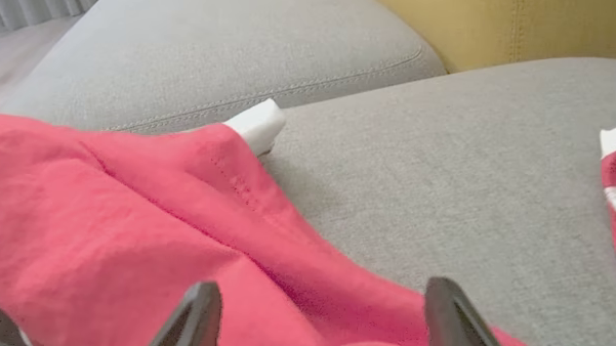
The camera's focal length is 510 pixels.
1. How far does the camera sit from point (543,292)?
approx. 17.7 cm
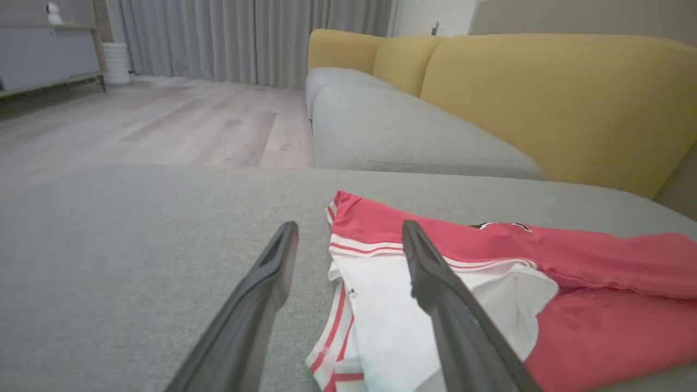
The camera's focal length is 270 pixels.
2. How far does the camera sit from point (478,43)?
approx. 108.1 cm
